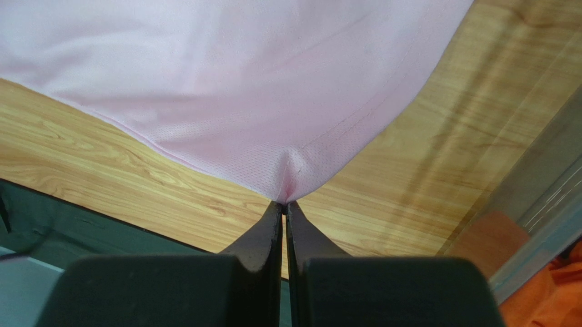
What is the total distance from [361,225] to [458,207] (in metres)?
0.069

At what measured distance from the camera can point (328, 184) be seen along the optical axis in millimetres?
219

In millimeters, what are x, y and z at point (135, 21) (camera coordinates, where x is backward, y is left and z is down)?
(-190, 99, -93)

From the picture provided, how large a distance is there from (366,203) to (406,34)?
0.117 metres

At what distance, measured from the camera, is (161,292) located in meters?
0.031

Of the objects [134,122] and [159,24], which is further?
[134,122]

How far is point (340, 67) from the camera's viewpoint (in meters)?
0.174

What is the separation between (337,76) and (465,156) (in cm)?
9.5

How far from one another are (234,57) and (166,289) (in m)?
0.175

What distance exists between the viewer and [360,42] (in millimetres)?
164

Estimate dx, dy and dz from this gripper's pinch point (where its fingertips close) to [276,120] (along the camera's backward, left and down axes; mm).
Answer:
(-47, 6, -46)

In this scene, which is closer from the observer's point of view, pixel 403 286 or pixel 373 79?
pixel 403 286

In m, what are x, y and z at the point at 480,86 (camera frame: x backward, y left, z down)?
(-0.163, -0.108, -0.043)

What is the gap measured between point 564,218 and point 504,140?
6.8 cm

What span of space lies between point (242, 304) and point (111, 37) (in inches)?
8.85

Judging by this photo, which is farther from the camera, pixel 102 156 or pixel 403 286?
pixel 102 156

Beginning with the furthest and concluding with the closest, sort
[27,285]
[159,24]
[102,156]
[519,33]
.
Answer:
1. [27,285]
2. [102,156]
3. [159,24]
4. [519,33]

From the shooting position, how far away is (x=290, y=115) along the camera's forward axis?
19.4cm

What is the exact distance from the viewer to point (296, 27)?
0.168 metres

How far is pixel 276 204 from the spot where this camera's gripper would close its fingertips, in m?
0.024

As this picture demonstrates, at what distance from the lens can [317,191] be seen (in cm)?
22.5

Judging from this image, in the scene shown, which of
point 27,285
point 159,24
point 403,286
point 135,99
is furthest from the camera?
point 27,285

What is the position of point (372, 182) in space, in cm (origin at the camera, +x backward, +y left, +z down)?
(-21.0, -6.1, 1.4)

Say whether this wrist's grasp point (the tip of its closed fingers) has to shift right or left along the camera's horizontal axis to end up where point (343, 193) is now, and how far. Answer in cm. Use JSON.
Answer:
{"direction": "right", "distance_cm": 4.2}

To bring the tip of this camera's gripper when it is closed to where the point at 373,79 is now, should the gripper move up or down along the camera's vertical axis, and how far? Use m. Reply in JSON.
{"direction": "up", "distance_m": 0.066}

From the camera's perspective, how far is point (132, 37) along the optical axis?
0.197 metres

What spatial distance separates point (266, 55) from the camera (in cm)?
18.0
